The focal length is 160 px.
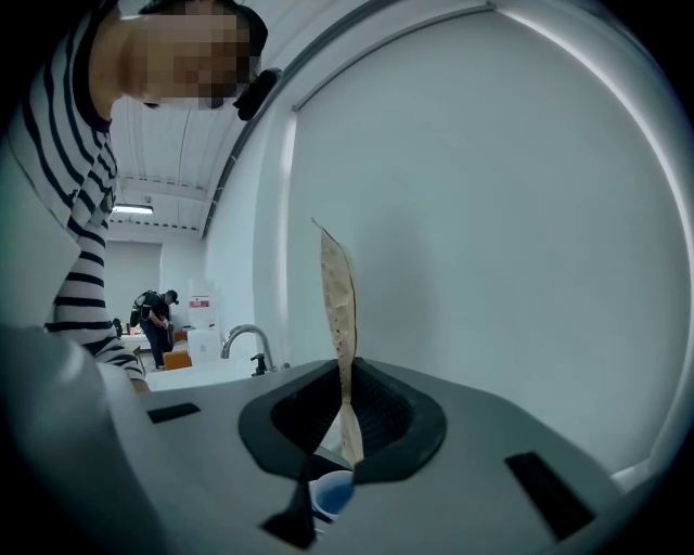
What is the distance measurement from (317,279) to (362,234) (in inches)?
10.14

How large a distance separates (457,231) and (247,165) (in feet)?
4.62

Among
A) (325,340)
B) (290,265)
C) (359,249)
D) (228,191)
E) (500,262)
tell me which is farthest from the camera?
(228,191)

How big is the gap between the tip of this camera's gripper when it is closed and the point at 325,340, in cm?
54.1

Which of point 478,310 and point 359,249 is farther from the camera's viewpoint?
point 359,249

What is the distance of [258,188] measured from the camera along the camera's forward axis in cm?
72.3

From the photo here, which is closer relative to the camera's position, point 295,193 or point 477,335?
point 477,335

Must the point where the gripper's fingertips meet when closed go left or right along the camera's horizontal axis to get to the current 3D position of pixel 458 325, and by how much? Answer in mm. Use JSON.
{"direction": "right", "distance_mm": 275}

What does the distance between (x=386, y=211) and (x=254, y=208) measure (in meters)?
0.65

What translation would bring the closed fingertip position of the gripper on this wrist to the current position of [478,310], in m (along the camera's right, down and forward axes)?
(0.312, 0.026, 0.212)

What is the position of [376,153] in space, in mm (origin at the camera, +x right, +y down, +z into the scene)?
(103, -444, 500)

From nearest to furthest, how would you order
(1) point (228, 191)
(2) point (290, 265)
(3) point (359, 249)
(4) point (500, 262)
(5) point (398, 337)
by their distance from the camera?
1. (4) point (500, 262)
2. (5) point (398, 337)
3. (3) point (359, 249)
4. (2) point (290, 265)
5. (1) point (228, 191)

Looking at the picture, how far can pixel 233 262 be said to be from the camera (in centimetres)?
92.0

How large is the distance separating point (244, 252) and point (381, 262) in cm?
70.4

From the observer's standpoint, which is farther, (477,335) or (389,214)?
(389,214)

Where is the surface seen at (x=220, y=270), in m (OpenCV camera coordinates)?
(-1.181, -0.060, 1.291)

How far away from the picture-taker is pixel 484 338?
30.5 cm

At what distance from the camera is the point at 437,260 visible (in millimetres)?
384

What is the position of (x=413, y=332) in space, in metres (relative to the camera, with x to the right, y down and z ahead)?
(0.178, 0.150, 0.412)

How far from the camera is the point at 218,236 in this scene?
158.7 cm

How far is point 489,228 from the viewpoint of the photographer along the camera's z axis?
30.5cm

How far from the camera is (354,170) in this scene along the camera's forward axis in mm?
564

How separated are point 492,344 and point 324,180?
0.82 m

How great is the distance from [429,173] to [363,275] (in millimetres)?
365

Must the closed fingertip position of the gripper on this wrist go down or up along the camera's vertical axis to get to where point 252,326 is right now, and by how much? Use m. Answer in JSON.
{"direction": "down", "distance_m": 0.086}

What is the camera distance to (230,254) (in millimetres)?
1015

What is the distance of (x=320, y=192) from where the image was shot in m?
0.67
